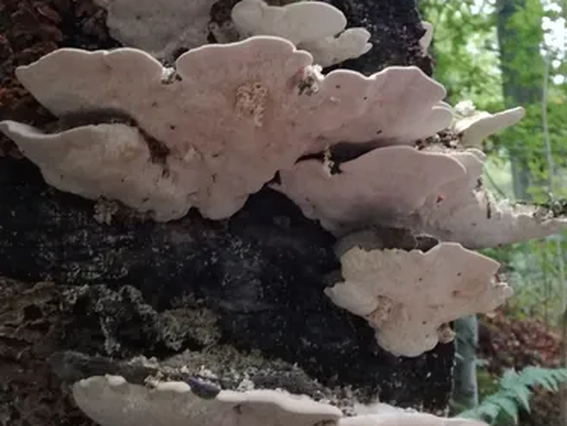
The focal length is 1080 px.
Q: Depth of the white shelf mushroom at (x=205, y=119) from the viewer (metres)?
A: 0.470 metres
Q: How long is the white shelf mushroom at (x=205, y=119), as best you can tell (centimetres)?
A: 19.3 centimetres
